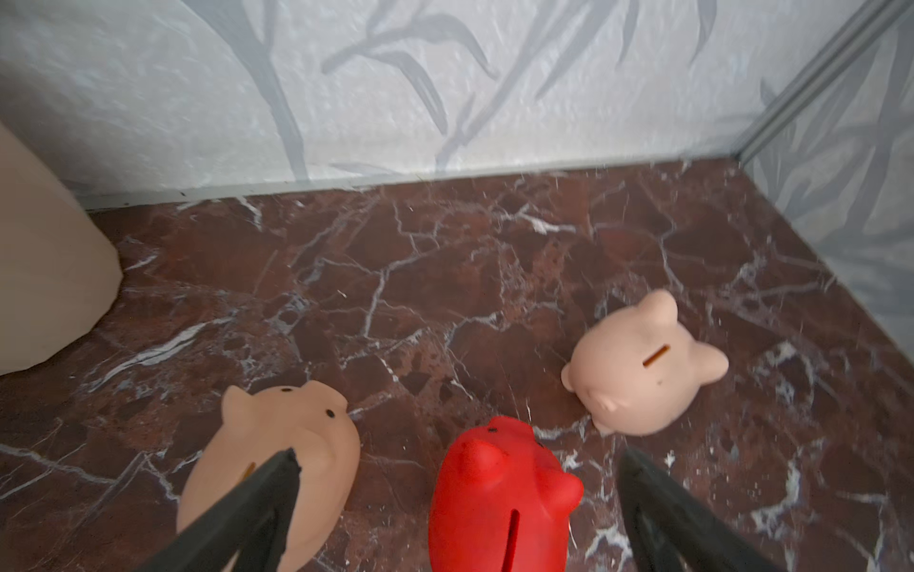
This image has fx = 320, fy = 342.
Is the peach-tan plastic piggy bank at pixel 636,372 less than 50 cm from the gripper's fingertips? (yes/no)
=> Yes
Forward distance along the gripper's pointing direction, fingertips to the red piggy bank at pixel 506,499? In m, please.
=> 0.063 m
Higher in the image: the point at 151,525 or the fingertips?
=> The fingertips
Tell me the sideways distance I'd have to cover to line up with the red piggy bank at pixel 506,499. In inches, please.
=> Right: 1.3 in
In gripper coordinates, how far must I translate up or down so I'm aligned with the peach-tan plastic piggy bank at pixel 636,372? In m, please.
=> Down: 0.092 m
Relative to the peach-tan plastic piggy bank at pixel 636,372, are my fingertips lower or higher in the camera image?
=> Lower
